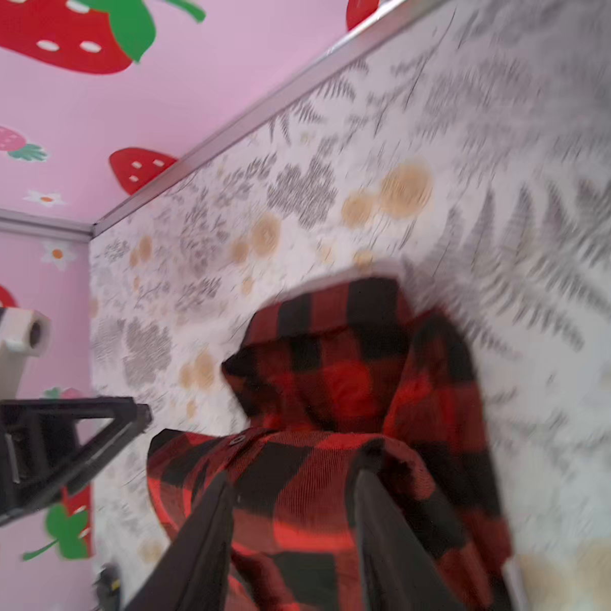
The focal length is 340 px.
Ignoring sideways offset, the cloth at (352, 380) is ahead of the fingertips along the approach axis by 14 centimeters.
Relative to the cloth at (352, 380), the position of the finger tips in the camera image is lower.
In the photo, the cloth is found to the right of the gripper.
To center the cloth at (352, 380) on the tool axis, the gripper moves 4 centimeters to the right and 8 centimeters down.
